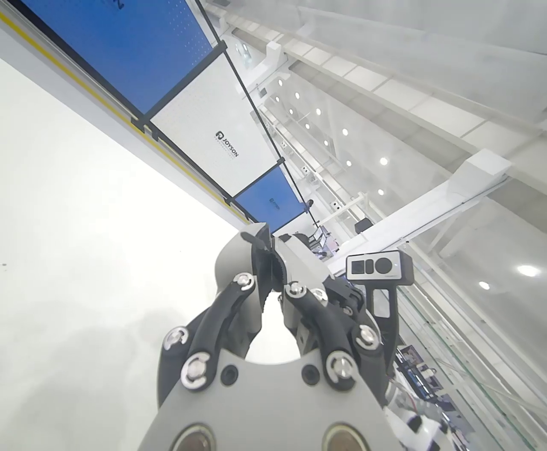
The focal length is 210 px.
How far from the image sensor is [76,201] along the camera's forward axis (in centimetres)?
23.0

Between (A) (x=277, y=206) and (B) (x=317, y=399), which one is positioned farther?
(A) (x=277, y=206)

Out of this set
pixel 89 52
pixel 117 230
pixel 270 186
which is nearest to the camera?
pixel 117 230

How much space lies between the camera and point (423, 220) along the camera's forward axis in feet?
8.951

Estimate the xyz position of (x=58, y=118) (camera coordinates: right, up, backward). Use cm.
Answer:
(-31.3, 17.7, -27.4)

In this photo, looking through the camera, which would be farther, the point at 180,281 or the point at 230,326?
the point at 180,281

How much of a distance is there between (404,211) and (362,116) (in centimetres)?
231.5

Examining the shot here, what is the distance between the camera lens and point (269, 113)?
6253 mm

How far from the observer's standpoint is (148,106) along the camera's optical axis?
179.5 centimetres

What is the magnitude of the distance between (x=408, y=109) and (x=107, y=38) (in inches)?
145.57

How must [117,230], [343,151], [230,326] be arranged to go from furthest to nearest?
1. [343,151]
2. [117,230]
3. [230,326]

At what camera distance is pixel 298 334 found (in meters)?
0.092

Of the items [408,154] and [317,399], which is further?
[408,154]

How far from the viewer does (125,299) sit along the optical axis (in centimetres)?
21.6

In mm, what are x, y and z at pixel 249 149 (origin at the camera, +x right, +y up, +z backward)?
(-235, 1086, -2393)

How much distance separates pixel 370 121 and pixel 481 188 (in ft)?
7.889

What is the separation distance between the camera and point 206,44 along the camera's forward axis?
1580mm

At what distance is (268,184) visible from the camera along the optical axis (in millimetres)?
2995

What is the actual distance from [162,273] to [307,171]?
567.2cm

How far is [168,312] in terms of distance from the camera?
25.6cm

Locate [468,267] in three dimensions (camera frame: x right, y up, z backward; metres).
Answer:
(3.769, -0.556, -3.543)

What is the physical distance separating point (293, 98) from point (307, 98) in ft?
2.225

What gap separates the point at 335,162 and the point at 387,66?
2.421m
